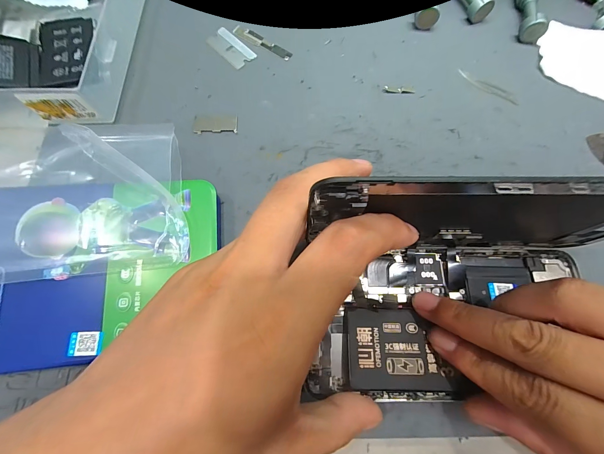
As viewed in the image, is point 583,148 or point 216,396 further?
point 583,148

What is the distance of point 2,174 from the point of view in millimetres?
177

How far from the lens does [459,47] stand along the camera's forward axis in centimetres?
21.0

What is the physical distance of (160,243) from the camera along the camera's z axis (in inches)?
5.36

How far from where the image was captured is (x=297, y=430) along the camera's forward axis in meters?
0.097

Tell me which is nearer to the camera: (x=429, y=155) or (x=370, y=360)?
(x=370, y=360)

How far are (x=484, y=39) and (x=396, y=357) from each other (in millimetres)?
247

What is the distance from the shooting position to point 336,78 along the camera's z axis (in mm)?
198

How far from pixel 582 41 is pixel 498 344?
253 millimetres

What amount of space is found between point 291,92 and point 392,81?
7.5cm

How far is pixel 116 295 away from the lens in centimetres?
13.1

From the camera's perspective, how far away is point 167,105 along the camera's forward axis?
18.7 centimetres

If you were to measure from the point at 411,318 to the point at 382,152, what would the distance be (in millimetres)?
105

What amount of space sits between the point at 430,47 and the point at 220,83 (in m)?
0.163

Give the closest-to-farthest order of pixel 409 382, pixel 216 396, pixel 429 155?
1. pixel 216 396
2. pixel 409 382
3. pixel 429 155

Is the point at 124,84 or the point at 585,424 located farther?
the point at 124,84

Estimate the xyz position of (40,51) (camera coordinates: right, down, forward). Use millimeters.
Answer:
(-180, -121, 186)

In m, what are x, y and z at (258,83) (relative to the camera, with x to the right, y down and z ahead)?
(-0.031, -0.103, 0.195)

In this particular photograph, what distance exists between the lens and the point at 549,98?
19.7 cm

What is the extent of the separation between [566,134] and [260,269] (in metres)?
0.235

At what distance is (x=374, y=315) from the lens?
142 mm

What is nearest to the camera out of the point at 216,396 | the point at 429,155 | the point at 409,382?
the point at 216,396

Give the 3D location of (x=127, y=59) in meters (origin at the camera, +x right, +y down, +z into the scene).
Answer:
(-0.125, -0.120, 0.194)
